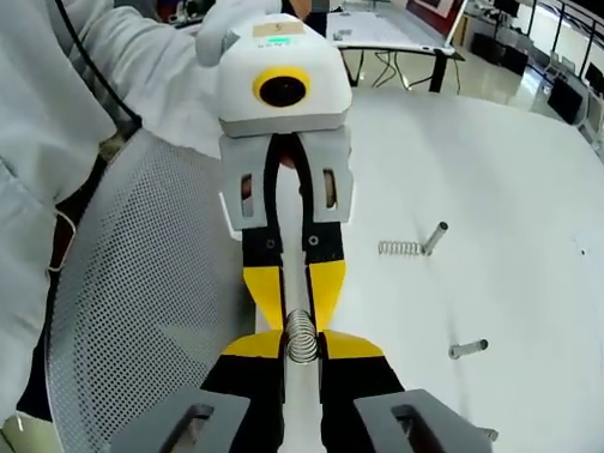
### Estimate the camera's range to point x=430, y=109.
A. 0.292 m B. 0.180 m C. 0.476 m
C

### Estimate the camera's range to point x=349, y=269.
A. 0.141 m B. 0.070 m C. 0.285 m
C

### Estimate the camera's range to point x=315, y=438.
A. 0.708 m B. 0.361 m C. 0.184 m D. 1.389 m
C

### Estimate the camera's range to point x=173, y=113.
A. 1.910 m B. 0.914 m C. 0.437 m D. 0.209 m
D

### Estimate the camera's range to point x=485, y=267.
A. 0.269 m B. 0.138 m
A

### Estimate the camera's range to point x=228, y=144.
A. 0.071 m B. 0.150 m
B

